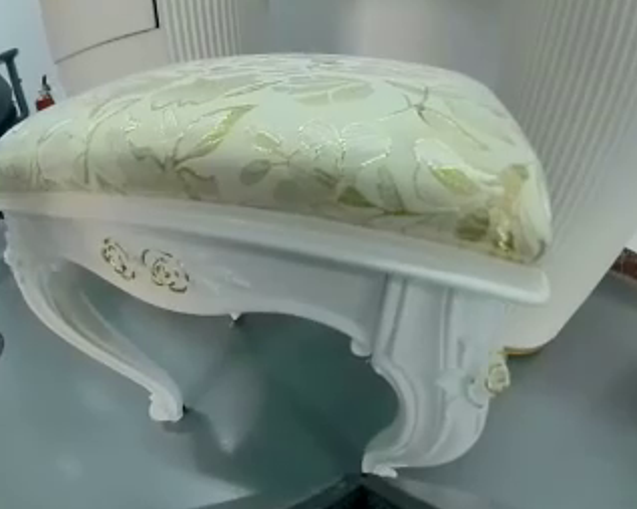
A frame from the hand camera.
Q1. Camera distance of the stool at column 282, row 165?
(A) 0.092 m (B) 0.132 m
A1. A

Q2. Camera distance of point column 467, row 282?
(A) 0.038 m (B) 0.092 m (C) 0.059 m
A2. B

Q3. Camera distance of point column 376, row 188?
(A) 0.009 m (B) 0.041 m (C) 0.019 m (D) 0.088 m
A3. D

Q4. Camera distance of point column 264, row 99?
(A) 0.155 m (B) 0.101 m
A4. B

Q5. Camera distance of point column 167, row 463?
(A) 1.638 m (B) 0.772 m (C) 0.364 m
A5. C

